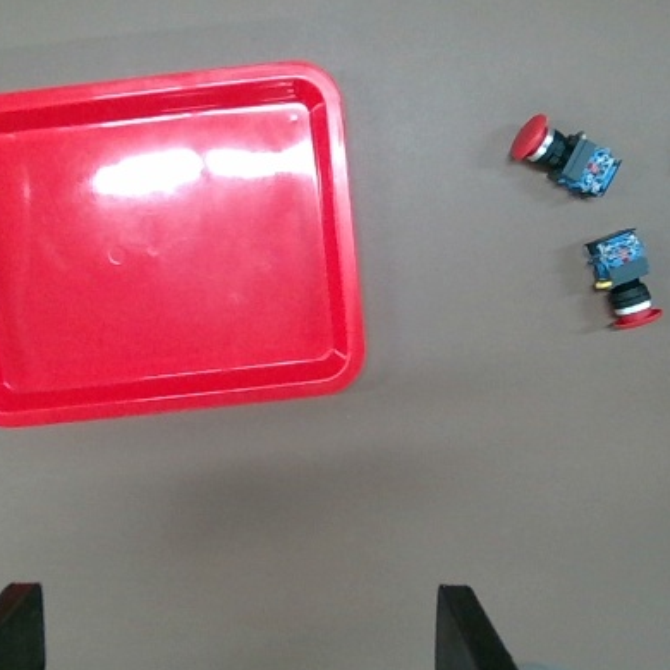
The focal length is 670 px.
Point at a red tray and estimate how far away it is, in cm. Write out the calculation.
Pixel: (141, 256)
Opposite edges: (126, 80), (162, 412)
Span in the image = sqrt((162 - 126)^2 + (412 - 80)^2) = 334 px
True span ≈ 26.1 cm
Depth = focal length * true span / span in the image = 670 * 26.1 / 334 = 52.4 cm
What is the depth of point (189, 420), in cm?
57.8
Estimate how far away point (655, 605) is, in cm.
60.7
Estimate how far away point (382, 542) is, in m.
0.595
